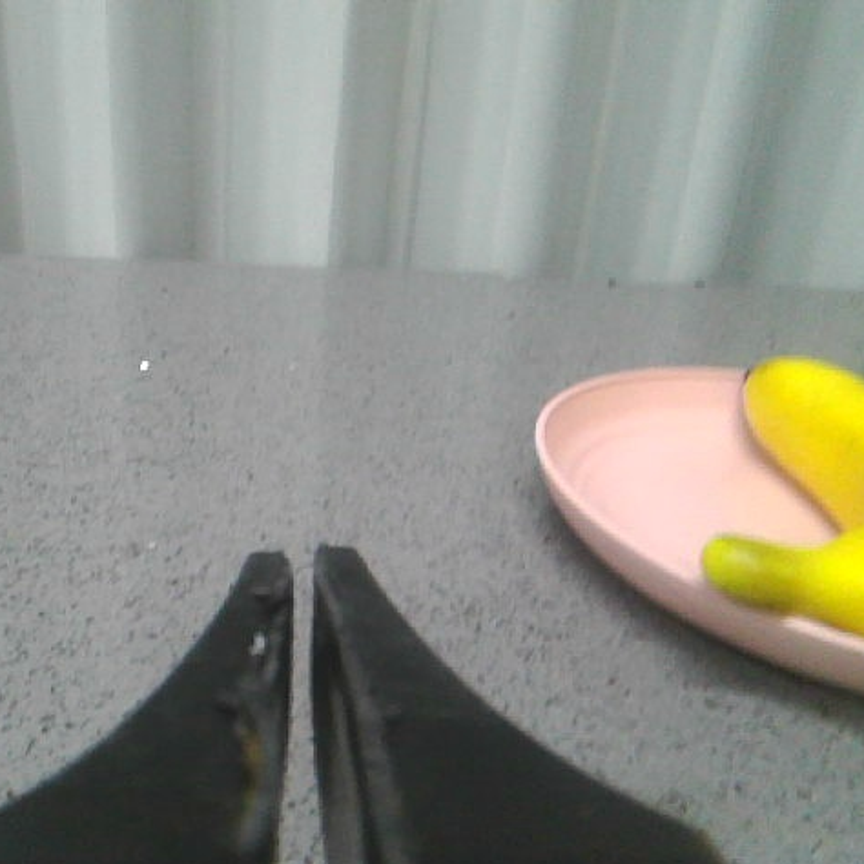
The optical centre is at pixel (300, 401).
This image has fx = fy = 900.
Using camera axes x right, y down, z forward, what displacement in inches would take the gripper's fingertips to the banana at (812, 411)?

7.4, -1.2, 8.5

